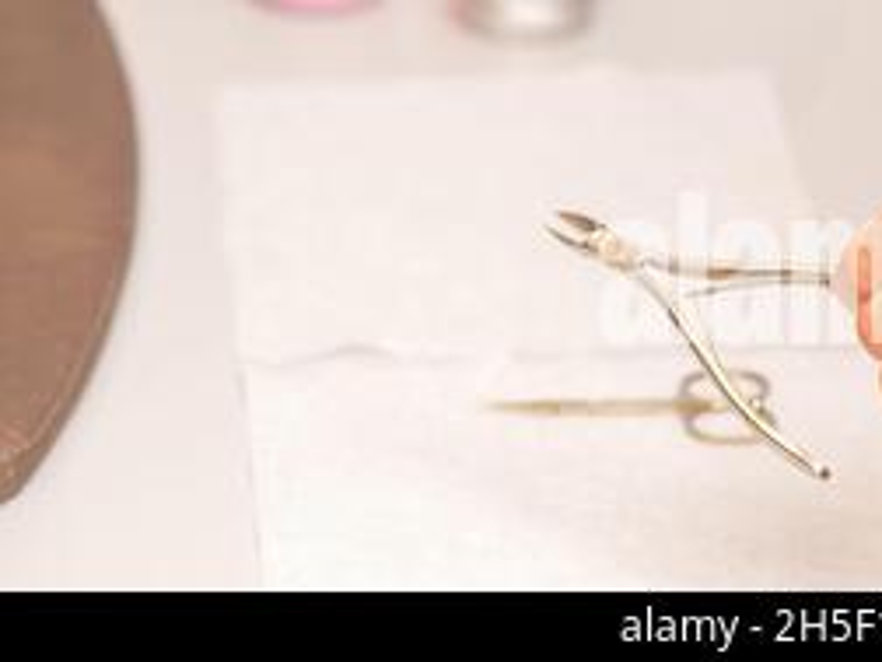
(1) Tell me the actual length of the metal tool near (684, 320). Give it in m.
Solution: 0.105m
(2) What's the camera's distance to the metal tool near (684, 320)? Give it in m.
Solution: 0.916m
